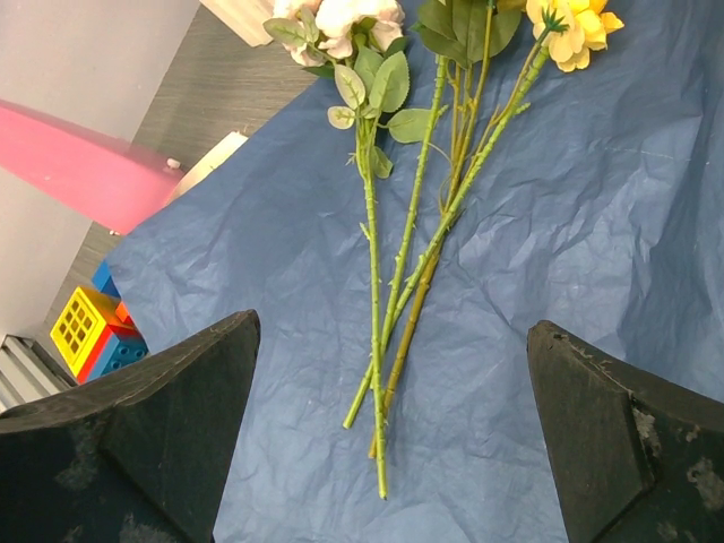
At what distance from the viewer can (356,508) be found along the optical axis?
1.046 ft

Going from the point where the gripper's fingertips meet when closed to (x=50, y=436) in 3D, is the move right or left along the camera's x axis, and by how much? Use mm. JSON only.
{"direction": "left", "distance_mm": 48}

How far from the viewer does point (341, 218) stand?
40.4 cm

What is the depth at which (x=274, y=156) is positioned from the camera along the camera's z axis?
1.570ft

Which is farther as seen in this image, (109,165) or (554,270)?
(109,165)

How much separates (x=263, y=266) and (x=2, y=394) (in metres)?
0.485

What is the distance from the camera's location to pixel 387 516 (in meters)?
0.303

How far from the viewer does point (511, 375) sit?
0.926ft

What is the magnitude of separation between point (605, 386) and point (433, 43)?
0.311m

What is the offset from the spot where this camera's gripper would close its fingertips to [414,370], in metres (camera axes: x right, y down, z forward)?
(0.027, 0.049, 0.176)

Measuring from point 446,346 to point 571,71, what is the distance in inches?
7.91

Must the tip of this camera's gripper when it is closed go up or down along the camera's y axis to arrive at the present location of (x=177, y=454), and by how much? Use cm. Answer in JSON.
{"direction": "down", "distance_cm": 1.9}

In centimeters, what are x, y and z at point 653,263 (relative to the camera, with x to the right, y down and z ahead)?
(14.6, -0.4, 23.4)

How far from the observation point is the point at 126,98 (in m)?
0.752

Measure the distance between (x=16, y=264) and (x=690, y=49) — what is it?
2.649ft

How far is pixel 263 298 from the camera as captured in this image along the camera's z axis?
16.42 inches

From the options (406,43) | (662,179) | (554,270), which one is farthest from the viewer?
(406,43)

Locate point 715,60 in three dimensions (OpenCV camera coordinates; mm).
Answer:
(164, -98, 213)

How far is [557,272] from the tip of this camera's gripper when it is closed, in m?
0.164

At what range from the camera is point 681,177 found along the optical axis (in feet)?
0.758

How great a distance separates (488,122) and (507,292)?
0.127 metres

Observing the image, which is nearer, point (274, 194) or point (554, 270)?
point (554, 270)

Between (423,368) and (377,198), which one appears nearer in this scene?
(423,368)

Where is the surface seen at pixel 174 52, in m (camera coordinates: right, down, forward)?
(-0.267, -0.314, 0.722)

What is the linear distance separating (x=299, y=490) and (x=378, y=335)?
125 mm

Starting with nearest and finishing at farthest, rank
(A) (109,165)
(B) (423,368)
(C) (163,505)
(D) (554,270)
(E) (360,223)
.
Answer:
(C) (163,505), (D) (554,270), (B) (423,368), (E) (360,223), (A) (109,165)

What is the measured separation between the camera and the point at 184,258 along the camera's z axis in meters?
0.475
